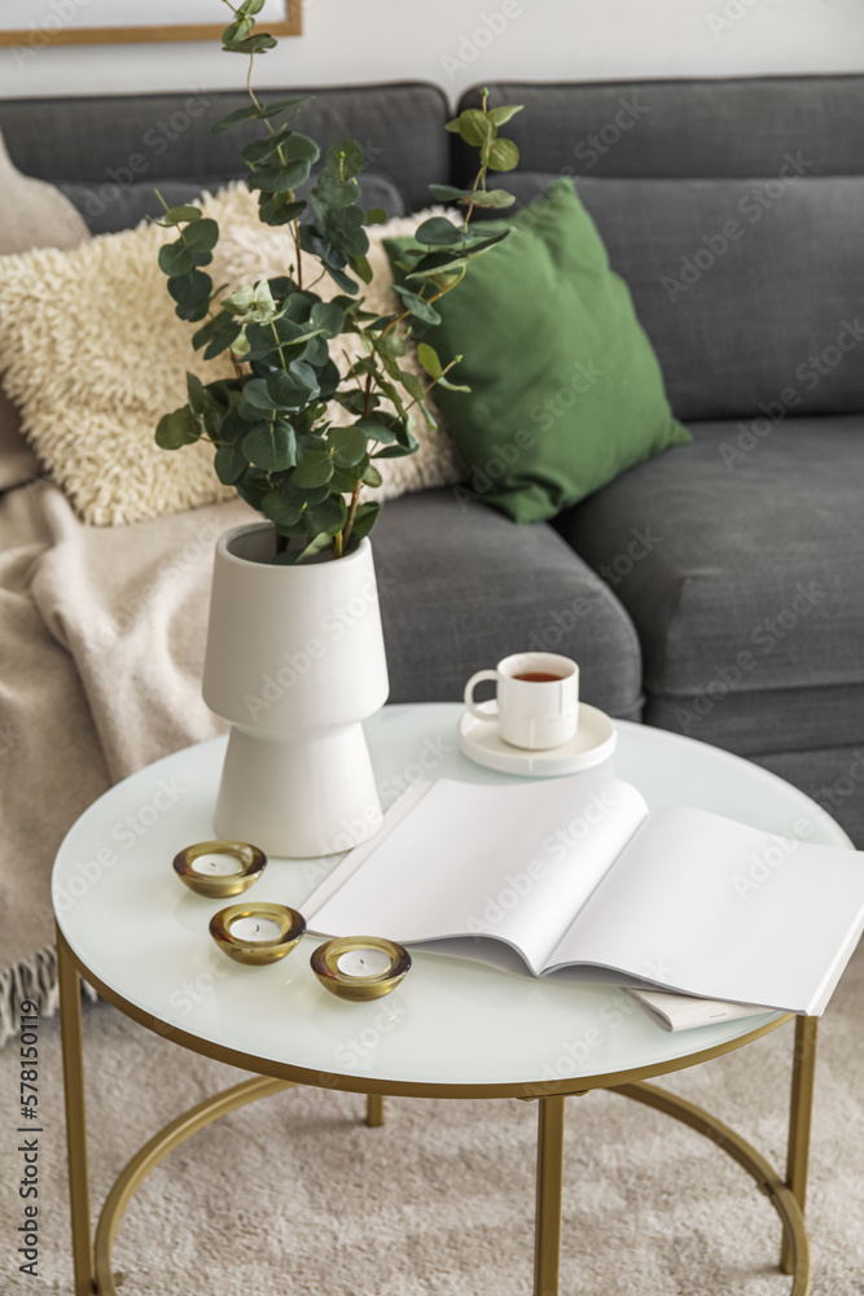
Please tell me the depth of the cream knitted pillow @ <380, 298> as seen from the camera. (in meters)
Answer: The depth is 2.393 meters.
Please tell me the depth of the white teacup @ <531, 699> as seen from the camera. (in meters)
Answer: The depth is 1.757 meters.
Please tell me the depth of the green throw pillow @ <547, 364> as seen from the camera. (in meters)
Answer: The depth is 2.411 meters.
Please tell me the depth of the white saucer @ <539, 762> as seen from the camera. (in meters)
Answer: The depth is 1.752 meters.
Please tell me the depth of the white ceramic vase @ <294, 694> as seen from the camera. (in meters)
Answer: The depth is 1.583 meters.
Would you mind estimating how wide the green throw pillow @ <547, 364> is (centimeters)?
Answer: Around 37.0 centimeters across.
